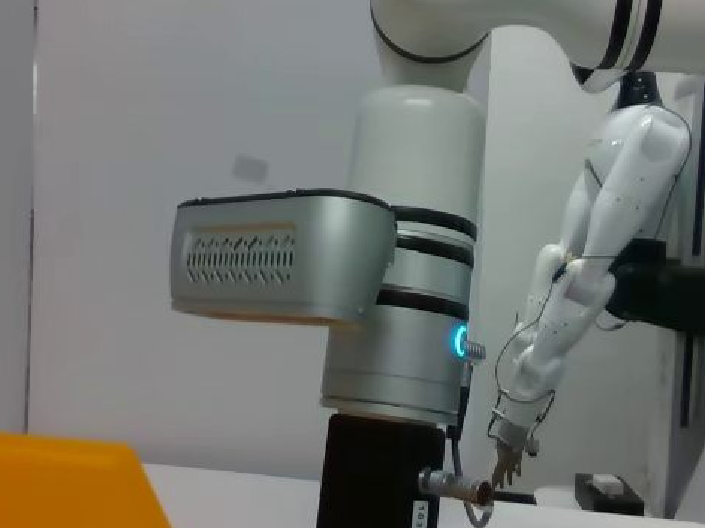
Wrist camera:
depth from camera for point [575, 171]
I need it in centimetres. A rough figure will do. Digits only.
259
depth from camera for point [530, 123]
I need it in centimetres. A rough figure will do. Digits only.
258
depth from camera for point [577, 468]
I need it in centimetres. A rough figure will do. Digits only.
256
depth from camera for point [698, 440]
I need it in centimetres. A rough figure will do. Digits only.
200
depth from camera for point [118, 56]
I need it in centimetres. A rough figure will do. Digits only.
81
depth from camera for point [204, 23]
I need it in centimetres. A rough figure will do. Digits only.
80
